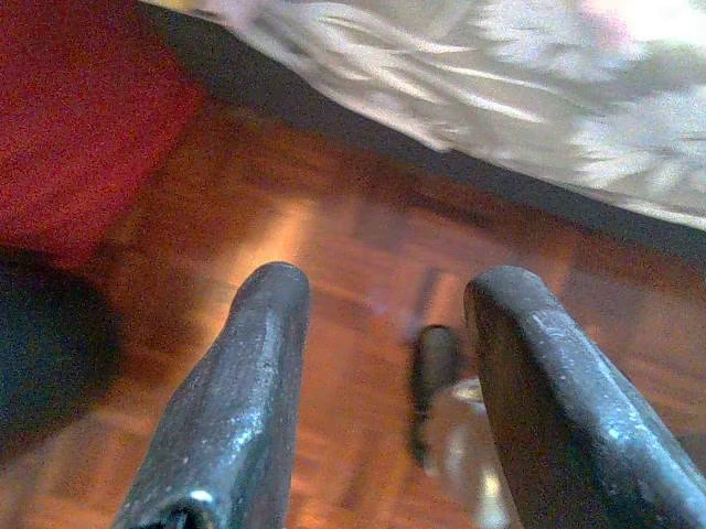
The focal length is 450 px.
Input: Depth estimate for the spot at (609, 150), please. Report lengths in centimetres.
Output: 37.0 centimetres
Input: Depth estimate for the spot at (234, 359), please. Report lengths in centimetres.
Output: 6.4 centimetres
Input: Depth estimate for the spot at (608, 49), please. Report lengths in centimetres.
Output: 26.7 centimetres
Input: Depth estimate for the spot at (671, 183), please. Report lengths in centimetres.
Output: 38.8 centimetres
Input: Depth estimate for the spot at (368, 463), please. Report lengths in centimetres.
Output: 65.0 centimetres
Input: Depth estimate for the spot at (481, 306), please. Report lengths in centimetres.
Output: 9.6 centimetres
